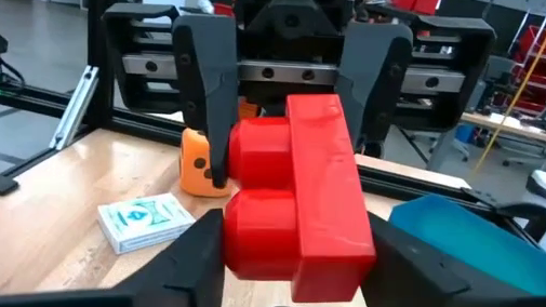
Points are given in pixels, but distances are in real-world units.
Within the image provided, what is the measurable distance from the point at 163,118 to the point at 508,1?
494.7cm

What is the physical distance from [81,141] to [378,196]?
514 millimetres

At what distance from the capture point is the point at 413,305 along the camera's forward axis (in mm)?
71

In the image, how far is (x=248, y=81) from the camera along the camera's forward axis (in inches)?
7.12

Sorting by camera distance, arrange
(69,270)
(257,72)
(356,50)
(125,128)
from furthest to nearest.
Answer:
(125,128), (69,270), (257,72), (356,50)

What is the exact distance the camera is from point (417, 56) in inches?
6.81

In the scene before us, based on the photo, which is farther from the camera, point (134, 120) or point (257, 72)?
point (134, 120)

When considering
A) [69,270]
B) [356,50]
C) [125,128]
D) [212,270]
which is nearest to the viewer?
[212,270]

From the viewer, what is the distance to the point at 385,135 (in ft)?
0.579

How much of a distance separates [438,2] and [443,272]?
86.87 inches

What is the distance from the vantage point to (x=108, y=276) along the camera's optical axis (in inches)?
12.71

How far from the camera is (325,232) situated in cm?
8.8

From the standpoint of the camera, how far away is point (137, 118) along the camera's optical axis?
65.1 centimetres

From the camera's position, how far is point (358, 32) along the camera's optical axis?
0.151m

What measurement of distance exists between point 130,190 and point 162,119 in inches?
9.46

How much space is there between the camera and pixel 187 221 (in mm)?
402

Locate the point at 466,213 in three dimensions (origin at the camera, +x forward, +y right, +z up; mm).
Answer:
(480, 263, -82)

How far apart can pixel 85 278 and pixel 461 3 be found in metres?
5.049

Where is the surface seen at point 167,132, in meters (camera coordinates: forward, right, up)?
(0.628, -0.193, 0.038)

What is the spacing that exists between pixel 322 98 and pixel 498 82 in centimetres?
259.5

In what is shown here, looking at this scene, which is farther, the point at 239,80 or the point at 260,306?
the point at 260,306

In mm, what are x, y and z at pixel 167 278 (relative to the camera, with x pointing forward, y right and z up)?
(63, -20, -23)

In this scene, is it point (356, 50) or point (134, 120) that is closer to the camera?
point (356, 50)
